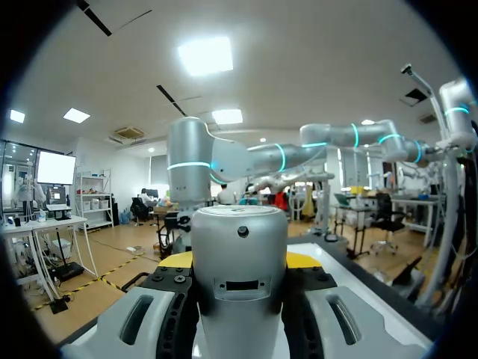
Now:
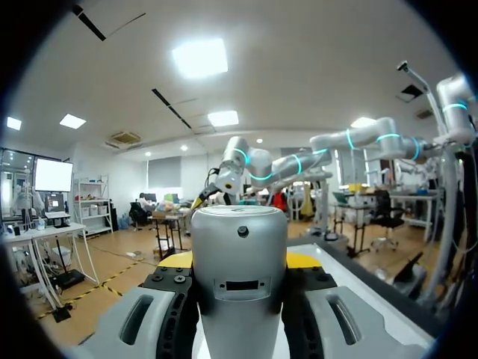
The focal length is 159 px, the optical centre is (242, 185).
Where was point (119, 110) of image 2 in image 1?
[123, 105]
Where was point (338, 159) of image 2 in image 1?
[341, 161]
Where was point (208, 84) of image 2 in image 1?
[213, 82]
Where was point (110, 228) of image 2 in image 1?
[111, 222]
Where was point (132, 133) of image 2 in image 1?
[136, 129]
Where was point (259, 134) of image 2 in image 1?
[262, 134]
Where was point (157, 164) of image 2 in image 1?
[160, 161]
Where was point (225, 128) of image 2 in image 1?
[229, 126]
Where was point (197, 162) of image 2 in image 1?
hidden
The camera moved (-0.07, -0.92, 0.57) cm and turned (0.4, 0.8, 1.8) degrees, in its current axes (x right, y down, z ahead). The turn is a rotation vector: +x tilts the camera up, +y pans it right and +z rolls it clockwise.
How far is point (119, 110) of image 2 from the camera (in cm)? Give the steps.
In image 1: (123, 105)
Lens distortion: too large to triangulate
Depth by eye ≈ 201.1 cm
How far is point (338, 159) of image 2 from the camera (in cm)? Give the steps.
In image 1: (341, 161)
Lens distortion: too large to triangulate
Depth by eye ≈ 454.7 cm
